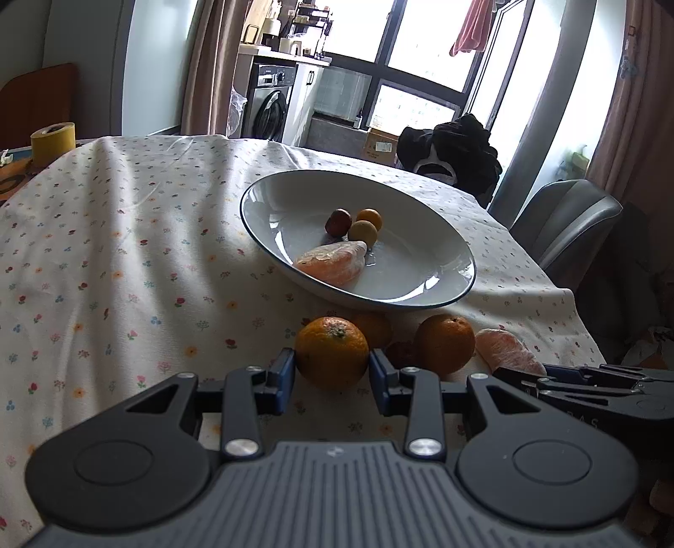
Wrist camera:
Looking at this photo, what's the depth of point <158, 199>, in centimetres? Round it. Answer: 28 centimetres
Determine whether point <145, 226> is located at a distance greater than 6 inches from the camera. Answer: yes
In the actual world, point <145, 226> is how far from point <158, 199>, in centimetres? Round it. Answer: 6 centimetres
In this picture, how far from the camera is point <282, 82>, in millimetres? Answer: 1621 millimetres
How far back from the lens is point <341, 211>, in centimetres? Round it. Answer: 28 centimetres
